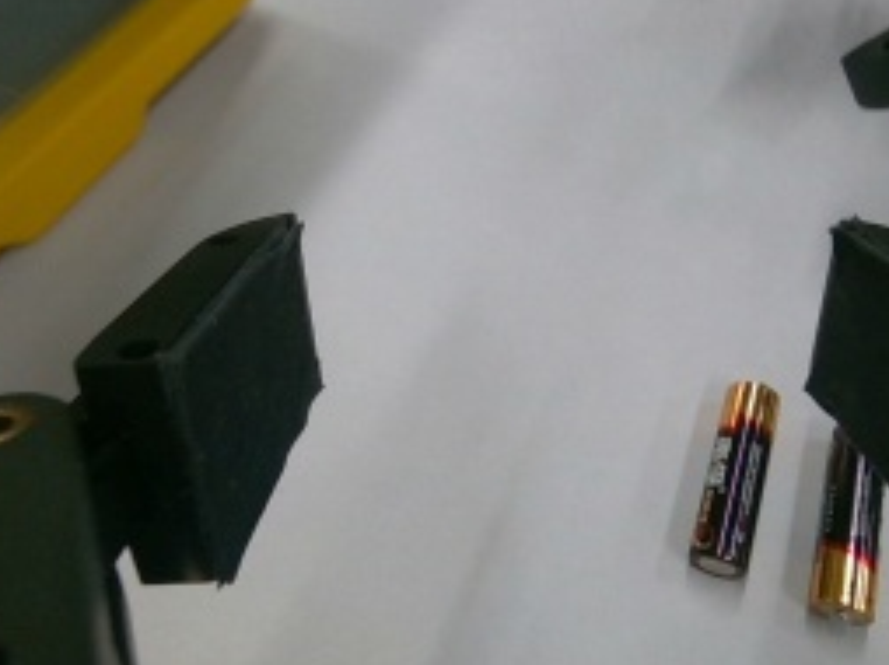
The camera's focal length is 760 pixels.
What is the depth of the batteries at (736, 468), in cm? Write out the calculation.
Real span ~ 5.1 cm
Endpoints: (715, 575), (753, 383)
Span in the image = sqrt((753 - 715)**2 + (575 - 383)**2) = 196 px
Depth = focal length * real span / span in the image = 760 * 5.1 / 196 = 19.8 cm
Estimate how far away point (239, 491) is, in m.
0.091
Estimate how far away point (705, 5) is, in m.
0.304
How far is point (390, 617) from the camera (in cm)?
17.7
